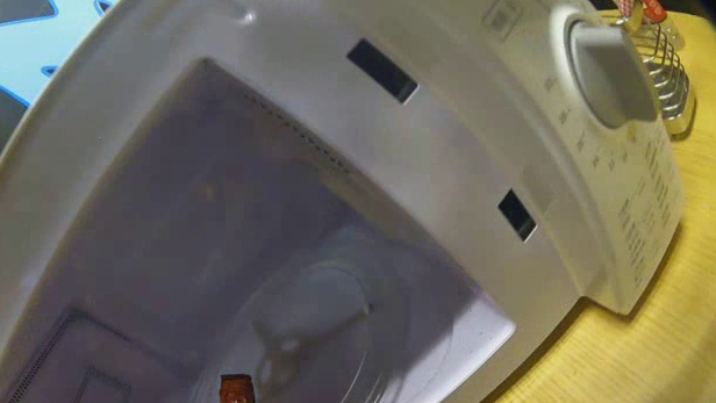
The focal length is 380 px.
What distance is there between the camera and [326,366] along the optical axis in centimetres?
20.7

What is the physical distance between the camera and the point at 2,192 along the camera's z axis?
0.264 feet

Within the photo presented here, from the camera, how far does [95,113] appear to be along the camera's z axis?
0.089 meters

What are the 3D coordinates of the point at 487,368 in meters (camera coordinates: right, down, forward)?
(0.066, 0.082, 0.154)

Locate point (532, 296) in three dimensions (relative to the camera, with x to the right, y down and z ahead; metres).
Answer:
(0.079, 0.042, 0.150)

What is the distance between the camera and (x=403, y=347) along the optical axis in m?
0.187

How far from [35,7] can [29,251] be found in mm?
536

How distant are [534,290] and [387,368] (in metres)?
0.090

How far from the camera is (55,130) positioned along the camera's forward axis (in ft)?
0.277

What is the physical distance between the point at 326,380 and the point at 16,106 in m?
0.539

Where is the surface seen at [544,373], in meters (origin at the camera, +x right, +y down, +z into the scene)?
(0.105, 0.091, 0.162)

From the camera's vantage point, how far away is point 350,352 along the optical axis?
0.206 meters

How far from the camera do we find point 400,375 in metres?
0.176

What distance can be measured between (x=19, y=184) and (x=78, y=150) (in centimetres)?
2.4

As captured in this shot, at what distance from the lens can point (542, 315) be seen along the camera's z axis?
0.510 ft

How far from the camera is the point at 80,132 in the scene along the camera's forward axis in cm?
8.8
